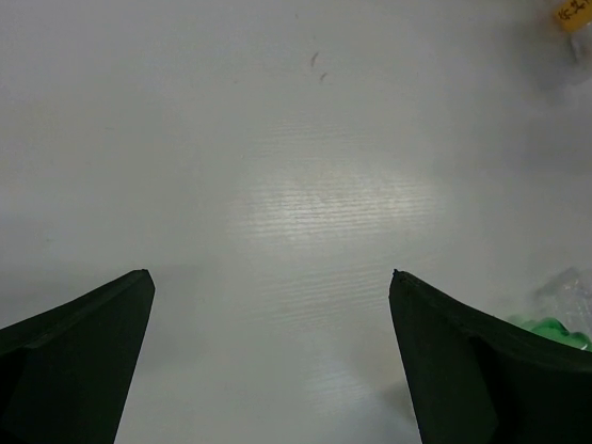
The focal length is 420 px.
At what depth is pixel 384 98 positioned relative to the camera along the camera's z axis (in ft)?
1.249

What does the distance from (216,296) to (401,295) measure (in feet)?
0.740

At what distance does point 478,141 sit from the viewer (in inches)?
16.02

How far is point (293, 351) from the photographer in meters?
0.352

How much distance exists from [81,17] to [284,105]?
168 millimetres

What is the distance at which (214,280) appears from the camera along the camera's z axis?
33.5 centimetres

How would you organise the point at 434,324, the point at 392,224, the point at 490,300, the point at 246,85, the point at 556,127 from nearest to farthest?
the point at 434,324 < the point at 246,85 < the point at 392,224 < the point at 490,300 < the point at 556,127

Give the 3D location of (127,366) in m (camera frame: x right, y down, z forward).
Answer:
(-0.053, 0.045, 0.128)

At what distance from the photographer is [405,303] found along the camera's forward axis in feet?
0.431

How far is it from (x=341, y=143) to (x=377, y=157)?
3.5 cm

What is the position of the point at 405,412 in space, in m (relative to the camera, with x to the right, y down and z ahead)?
(0.100, 0.174, 0.379)

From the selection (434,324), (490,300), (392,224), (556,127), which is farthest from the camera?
(556,127)

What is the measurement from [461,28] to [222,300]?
0.339m

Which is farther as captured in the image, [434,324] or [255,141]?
[255,141]

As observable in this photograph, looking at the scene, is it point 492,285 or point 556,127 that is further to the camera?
point 556,127

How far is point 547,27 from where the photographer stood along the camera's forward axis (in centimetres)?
43.4

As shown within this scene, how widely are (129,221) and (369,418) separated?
0.875ft

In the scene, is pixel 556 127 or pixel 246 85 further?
pixel 556 127

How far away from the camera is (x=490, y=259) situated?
16.05 inches

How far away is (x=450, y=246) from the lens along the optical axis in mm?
395

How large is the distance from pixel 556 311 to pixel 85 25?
50.2 cm

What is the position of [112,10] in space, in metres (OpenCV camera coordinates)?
(-0.142, -0.164, 0.320)

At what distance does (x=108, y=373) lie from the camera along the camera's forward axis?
0.113 m
